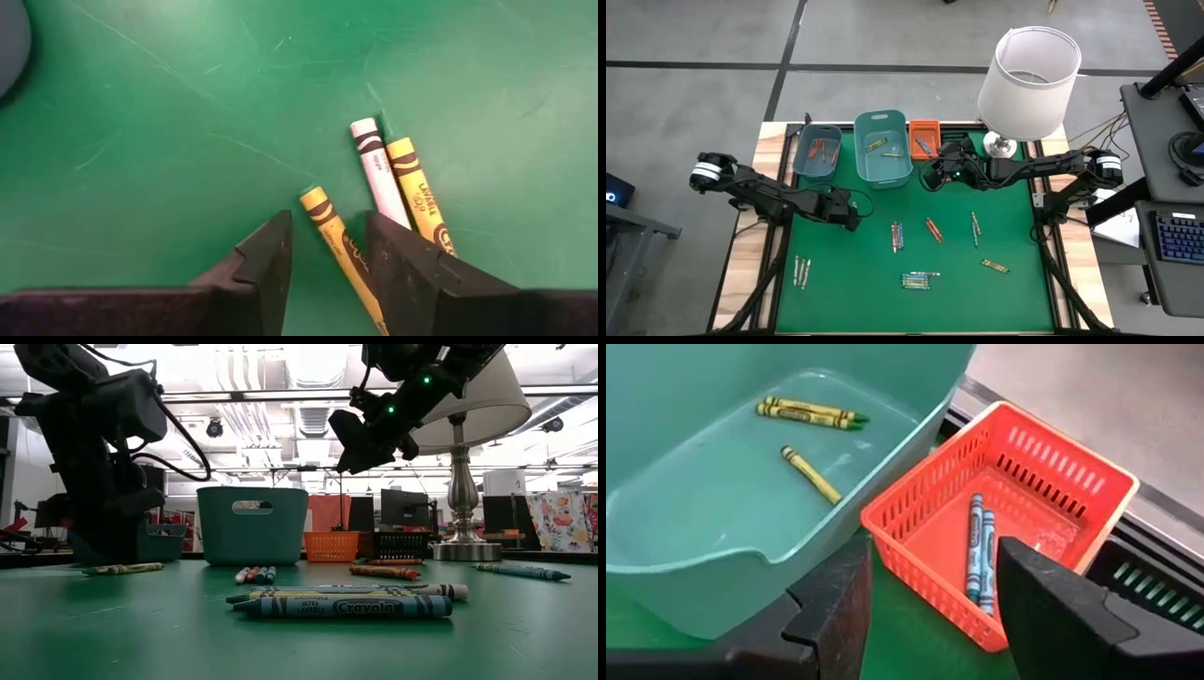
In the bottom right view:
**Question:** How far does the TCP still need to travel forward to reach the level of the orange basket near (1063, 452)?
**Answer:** about 19.7 centimetres

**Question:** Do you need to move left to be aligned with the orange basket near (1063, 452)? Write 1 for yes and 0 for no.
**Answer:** 0

